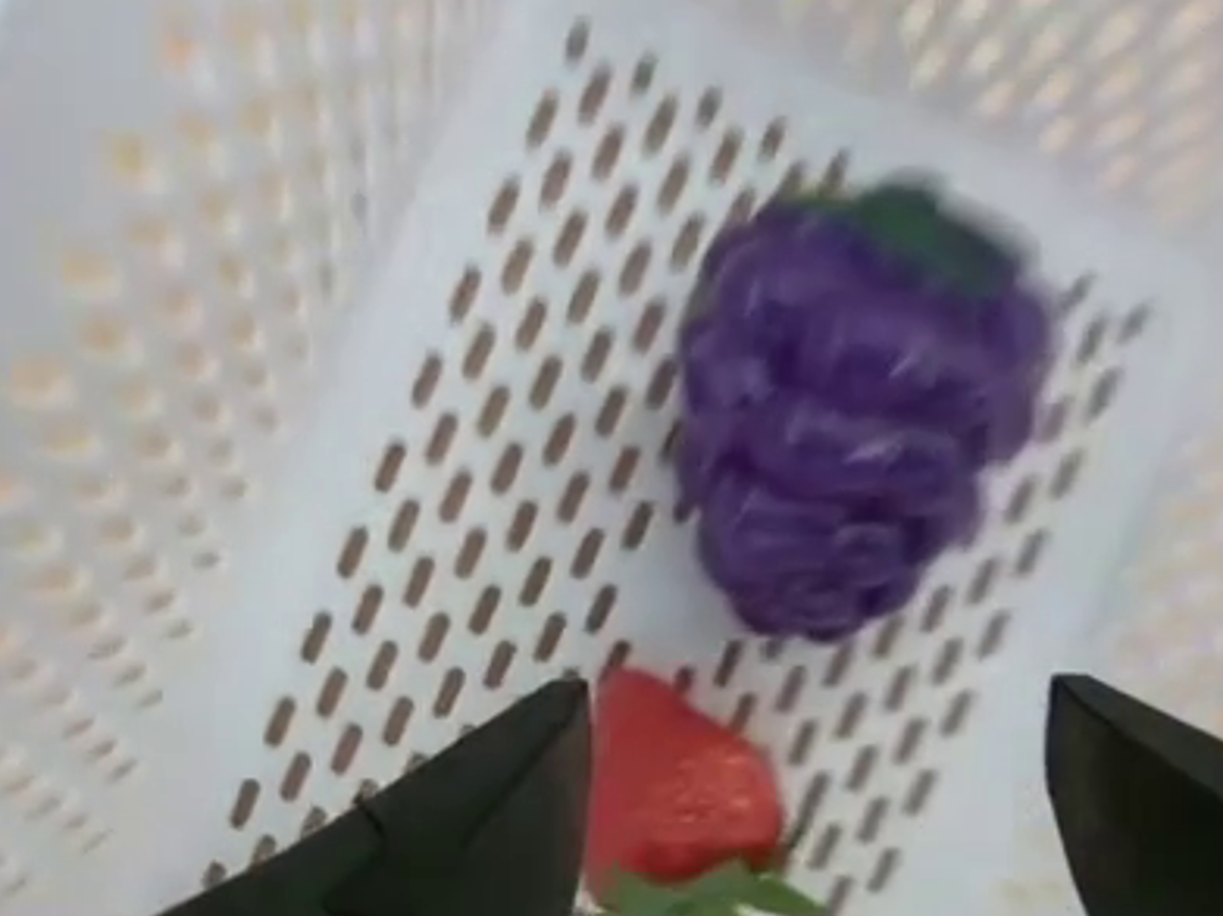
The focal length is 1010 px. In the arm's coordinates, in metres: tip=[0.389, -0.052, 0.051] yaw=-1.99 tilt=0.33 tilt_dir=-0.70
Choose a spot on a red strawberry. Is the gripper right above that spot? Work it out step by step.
Red strawberry: pixel (689, 817)
Going straight down, the gripper lands at: (752, 646)
Error right in the image ≈ -0.011 m
Error up in the image ≈ -0.021 m
Image right, in the arm's axes = (cos(yaw), sin(yaw)) = (cos(-1.99), sin(-1.99)) = (-0.407, -0.913)
Image up, in the arm's axes = (-sin(yaw), cos(yaw)) = (0.913, -0.407)
Move = error right · image right + error up · image up = -0.011 · (-0.407, -0.913) + (-0.021) · (0.913, -0.407) = (-0.015, 0.019) m
New position = tip + move = (0.389, -0.052) + (-0.015, 0.019) = (0.374, -0.033) m
Length of the move = √((-0.015)² + 0.019²) = 0.024 m
Lined up (within 0.02 m)? 0.024 ≥ 0.02, so no
